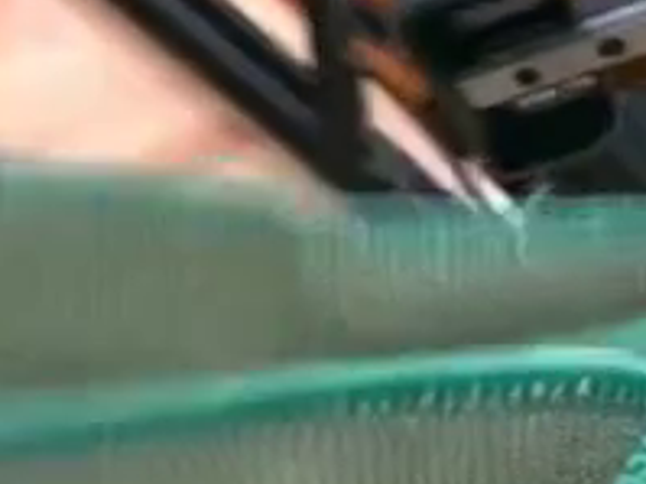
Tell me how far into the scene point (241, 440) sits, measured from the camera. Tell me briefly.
The depth is 11 centimetres.
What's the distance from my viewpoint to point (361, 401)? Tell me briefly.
That's 11 centimetres.
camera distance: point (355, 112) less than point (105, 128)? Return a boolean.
false
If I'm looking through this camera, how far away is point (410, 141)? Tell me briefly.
68 centimetres, roughly.
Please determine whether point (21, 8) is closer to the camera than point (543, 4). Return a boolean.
false
